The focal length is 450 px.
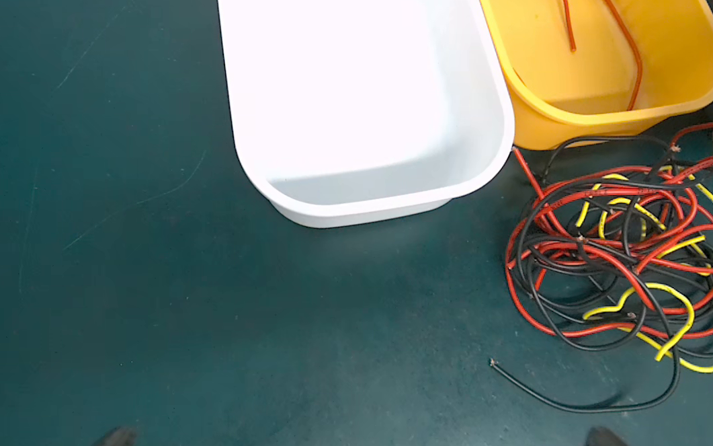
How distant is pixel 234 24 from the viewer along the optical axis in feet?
0.870

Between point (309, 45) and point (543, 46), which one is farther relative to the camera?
point (543, 46)

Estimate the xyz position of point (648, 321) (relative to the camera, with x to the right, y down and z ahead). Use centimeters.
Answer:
(19.5, 6.1, 30.4)

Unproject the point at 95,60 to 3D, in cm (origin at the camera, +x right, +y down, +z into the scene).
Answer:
(-18.9, -11.0, 32.0)

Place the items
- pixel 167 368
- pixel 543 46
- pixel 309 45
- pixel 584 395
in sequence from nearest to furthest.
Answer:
pixel 167 368 < pixel 584 395 < pixel 309 45 < pixel 543 46

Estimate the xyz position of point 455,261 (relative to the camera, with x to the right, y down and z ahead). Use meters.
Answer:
(0.067, 0.023, 0.307)

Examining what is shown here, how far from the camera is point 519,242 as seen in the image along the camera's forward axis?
0.959 feet

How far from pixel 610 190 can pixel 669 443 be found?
0.152 m

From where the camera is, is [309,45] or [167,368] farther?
[309,45]

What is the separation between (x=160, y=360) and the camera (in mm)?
271

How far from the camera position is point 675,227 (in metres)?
0.286

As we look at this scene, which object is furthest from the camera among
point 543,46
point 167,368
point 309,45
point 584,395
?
point 543,46

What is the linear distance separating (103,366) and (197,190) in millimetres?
113

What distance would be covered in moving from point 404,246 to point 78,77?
0.839ft

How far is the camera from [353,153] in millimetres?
319

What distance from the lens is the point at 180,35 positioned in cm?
33.3

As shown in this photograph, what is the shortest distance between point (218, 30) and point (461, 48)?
18.2 centimetres

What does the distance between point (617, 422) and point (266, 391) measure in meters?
0.219

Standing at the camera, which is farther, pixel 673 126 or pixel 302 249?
pixel 673 126

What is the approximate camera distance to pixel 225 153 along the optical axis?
0.311 meters

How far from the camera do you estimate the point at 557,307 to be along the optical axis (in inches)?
11.90

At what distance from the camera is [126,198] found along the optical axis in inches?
11.62

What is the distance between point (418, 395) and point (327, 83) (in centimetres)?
21.1
